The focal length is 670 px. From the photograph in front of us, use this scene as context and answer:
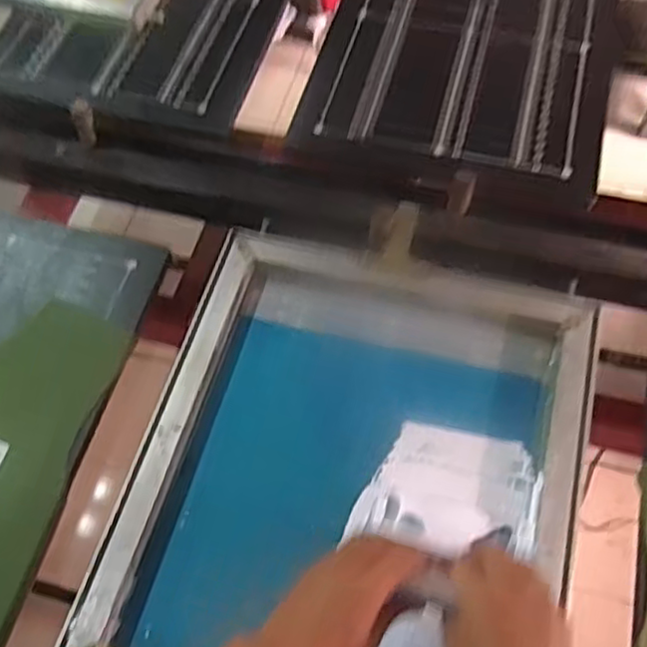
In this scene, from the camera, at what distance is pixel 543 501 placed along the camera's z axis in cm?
63.5

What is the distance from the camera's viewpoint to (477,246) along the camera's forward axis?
0.778 m

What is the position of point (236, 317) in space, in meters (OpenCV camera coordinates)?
(-0.099, -0.001, 0.746)

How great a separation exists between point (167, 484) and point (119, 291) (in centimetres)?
25.4

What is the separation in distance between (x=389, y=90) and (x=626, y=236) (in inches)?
14.70

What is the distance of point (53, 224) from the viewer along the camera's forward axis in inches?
32.72

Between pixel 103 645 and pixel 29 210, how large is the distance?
0.537 metres

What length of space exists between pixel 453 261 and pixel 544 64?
15.08 inches

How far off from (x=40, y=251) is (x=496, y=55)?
66.7 cm

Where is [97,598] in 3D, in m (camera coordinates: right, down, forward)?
(-0.202, 0.246, 0.554)

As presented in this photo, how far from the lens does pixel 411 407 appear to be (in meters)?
0.720

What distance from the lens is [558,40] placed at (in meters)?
1.027

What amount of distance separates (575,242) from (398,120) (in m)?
0.302

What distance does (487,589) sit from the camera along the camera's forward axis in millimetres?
456

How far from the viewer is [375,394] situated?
0.727 m

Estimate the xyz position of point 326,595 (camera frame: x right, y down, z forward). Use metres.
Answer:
(0.001, 0.189, 0.444)

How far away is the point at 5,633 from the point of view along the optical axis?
56.0cm

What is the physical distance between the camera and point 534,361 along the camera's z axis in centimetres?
72.4
